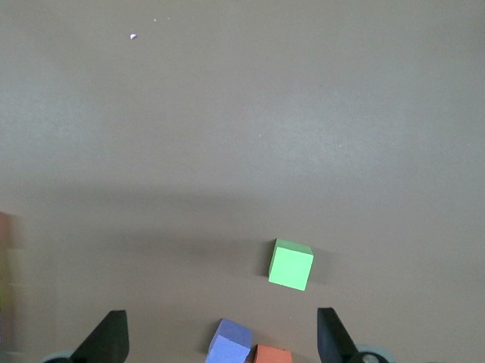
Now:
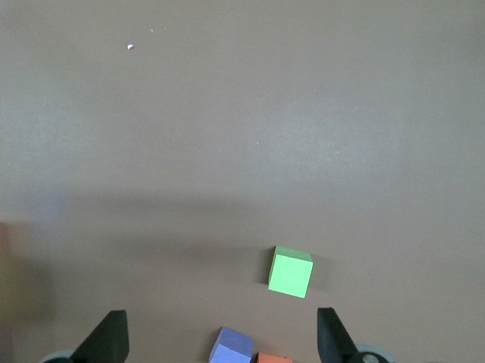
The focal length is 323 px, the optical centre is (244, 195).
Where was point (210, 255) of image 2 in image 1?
[210, 247]
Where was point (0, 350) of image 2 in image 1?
[1, 337]
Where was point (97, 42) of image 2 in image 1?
[100, 31]
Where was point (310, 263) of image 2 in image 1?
[311, 256]
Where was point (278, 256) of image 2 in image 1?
[278, 248]
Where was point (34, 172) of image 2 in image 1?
[36, 161]
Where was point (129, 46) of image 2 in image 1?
[132, 36]
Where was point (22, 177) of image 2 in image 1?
[24, 166]
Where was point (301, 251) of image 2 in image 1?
[302, 244]
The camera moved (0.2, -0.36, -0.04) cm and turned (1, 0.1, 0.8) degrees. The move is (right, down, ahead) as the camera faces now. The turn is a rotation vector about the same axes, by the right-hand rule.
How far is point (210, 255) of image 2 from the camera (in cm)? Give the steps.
In image 1: (210, 247)
Lens distortion: small
Without the rotation = (210, 247) rotated by (-1, -0.1, -0.8) degrees = (210, 253)
Parallax in y = 253 - 255 = -2 px, too small to triangulate
Depth by eye ~ 56.8 cm
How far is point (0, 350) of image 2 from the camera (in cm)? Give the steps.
In image 1: (1, 337)
Lens distortion: small
Without the rotation = (1, 337) rotated by (-1, -0.1, -0.8) degrees = (0, 347)
Parallax in y = 347 - 350 = -3 px, too small to triangulate
Depth by eye ~ 60.2 cm
